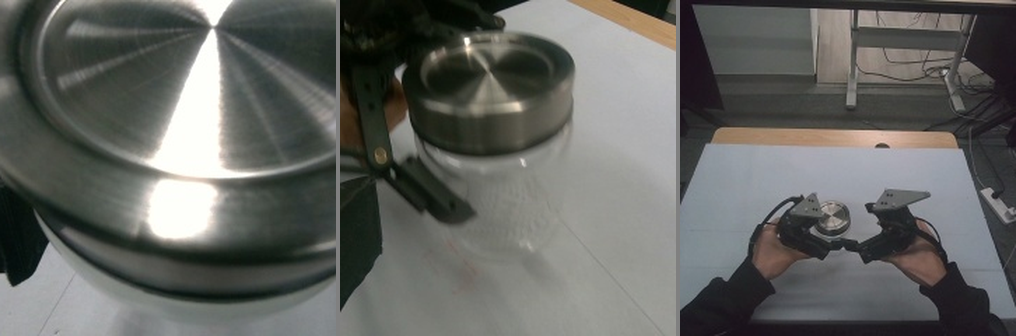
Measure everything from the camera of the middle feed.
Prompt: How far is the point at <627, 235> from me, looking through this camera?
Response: 25.6 centimetres

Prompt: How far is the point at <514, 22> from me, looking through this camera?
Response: 51.0 centimetres

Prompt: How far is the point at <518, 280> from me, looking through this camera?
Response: 23.8 centimetres

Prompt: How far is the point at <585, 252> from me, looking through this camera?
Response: 24.9 centimetres

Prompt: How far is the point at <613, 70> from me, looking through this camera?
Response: 41.0 centimetres

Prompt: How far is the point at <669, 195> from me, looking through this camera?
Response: 27.8 centimetres

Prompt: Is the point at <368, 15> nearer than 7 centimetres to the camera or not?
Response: Nope

